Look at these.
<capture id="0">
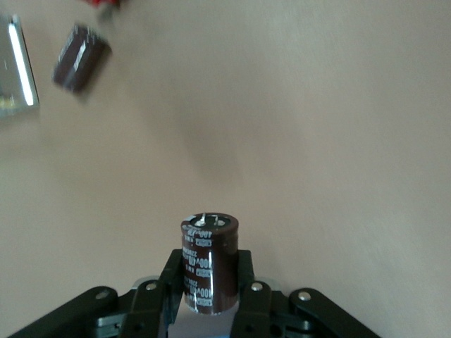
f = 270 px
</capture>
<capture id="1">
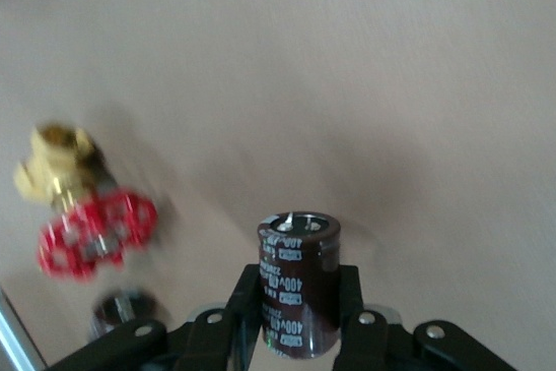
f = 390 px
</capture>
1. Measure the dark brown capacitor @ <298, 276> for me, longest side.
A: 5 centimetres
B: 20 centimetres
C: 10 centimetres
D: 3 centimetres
A
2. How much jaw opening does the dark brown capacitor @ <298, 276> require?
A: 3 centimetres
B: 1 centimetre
A
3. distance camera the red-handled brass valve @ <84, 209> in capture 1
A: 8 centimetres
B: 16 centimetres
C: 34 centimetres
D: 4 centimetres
B
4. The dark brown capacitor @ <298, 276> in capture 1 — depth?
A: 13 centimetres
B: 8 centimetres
A
